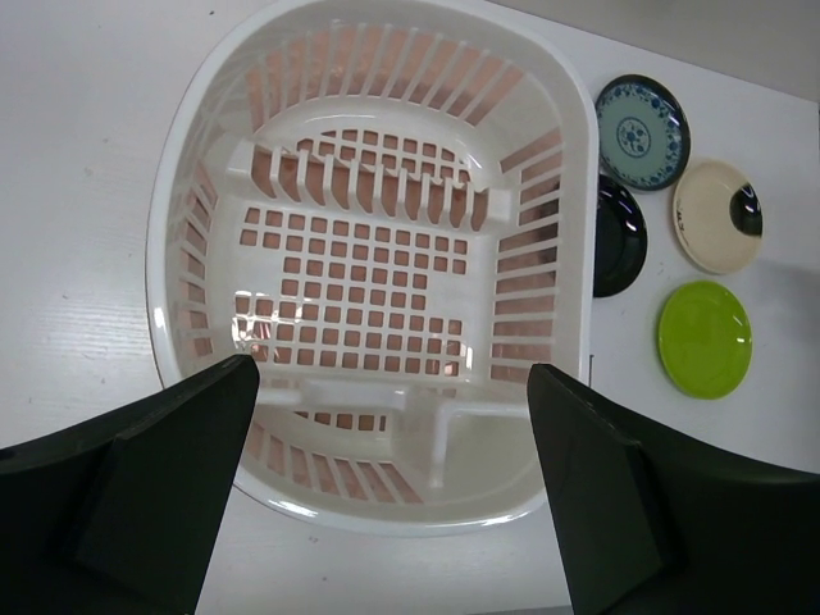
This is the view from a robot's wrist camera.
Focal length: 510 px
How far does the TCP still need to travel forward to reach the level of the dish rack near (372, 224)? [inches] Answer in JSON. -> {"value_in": 12}
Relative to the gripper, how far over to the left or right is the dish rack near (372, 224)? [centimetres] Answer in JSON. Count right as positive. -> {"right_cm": -4}
